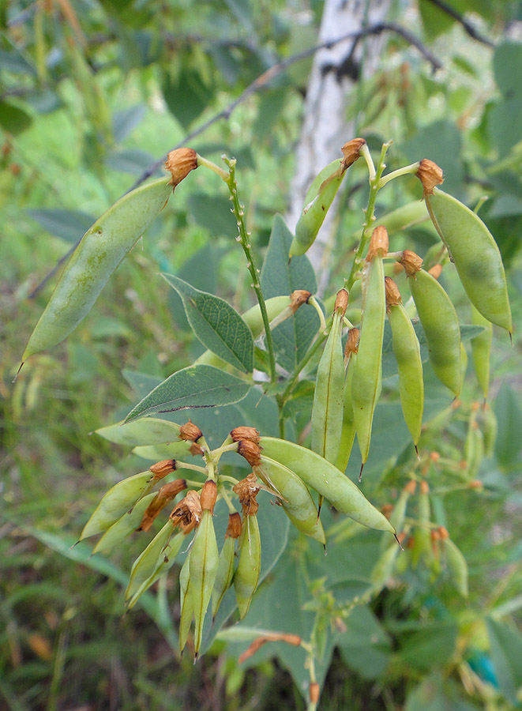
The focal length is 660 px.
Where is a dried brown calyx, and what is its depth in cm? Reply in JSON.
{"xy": [161, 502], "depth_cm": 10.1}
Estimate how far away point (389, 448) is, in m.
0.14
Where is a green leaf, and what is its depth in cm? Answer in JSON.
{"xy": [286, 284], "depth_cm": 12.5}
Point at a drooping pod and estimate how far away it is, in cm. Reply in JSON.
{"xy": [370, 342], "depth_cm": 8.8}
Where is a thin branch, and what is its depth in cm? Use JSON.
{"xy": [286, 65], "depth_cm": 17.7}
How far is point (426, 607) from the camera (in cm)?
22.9
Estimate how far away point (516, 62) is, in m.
0.20
